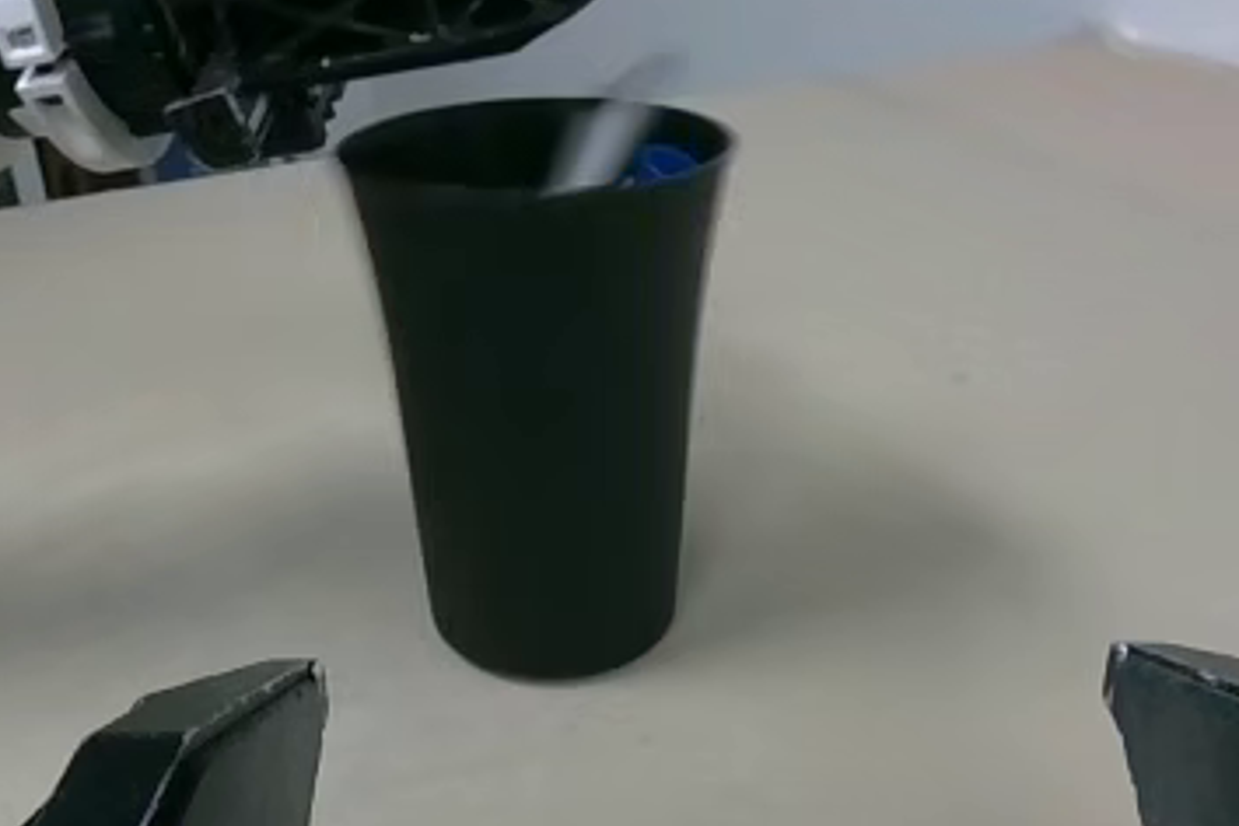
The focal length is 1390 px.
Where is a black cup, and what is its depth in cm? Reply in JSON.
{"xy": [512, 502], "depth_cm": 26.9}
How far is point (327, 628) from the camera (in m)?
0.319
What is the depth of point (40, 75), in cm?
24.4
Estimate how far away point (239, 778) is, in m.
0.083
